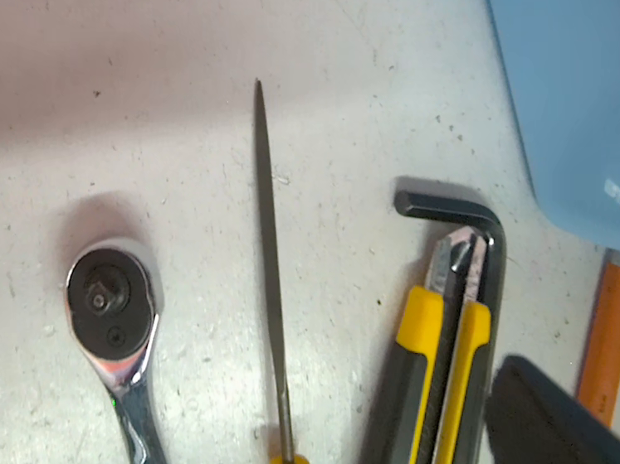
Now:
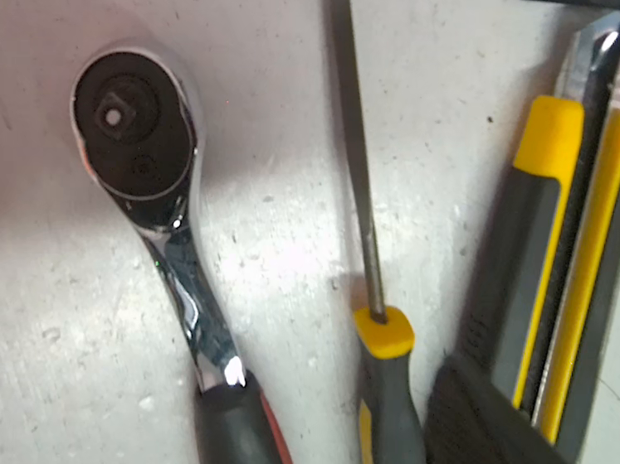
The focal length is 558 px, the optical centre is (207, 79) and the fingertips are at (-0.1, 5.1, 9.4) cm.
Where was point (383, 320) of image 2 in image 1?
out of view
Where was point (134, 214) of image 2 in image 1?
[104, 373]
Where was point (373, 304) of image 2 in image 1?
[285, 453]
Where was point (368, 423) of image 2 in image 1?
out of view
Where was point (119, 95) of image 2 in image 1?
[103, 283]
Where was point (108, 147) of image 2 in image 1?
[91, 321]
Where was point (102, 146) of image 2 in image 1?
[86, 320]
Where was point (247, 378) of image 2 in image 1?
out of view
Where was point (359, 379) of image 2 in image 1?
out of view
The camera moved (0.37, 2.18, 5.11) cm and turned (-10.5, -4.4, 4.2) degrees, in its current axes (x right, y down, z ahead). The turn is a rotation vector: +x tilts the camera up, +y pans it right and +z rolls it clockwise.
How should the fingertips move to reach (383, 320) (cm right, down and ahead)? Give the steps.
In image 1: out of view, so can't triangulate
Estimated depth ≈ 14.1 cm
Right of the camera ≈ 4.4 cm
Down from the camera ≈ 5.7 cm
Offset = (right, down, depth) - fingertips = (4.4, 5.7, 14.1) - (-0.1, 5.1, 9.4) = (4.5, 0.6, 4.7) cm
Between the fingers? no
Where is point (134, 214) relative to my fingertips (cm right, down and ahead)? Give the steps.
In image 1: (104, 373)
Lens distortion: small, but non-square pixels can throw off triangulation
Estimated depth ≈ 11.9 cm
Right of the camera ≈ -1.6 cm
Down from the camera ≈ 2.7 cm
Offset = (right, down, depth) - fingertips = (-1.6, 2.7, 11.9) - (-0.1, 5.1, 9.4) = (-1.5, -2.4, 2.5) cm
Between the fingers? no
